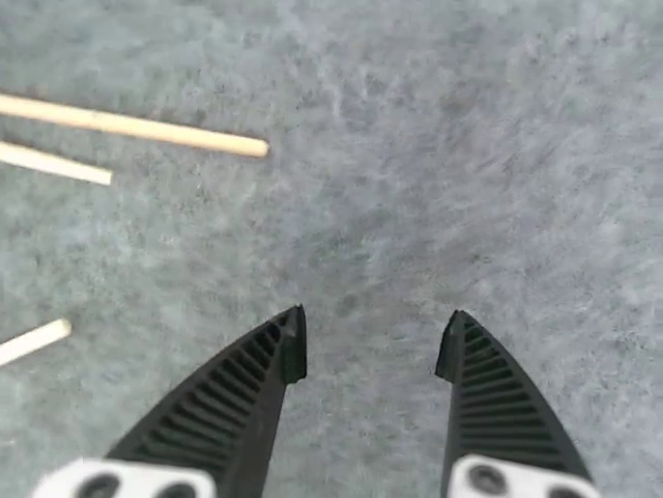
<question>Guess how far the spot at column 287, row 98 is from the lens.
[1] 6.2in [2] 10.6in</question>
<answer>1</answer>
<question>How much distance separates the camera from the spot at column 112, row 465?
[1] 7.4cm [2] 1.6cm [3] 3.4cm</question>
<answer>1</answer>
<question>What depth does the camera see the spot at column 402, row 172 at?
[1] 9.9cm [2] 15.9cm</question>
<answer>2</answer>
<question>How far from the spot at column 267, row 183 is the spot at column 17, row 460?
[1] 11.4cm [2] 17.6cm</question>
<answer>1</answer>
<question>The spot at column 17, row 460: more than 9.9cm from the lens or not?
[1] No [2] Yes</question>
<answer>2</answer>
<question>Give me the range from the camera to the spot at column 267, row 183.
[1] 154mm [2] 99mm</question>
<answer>1</answer>
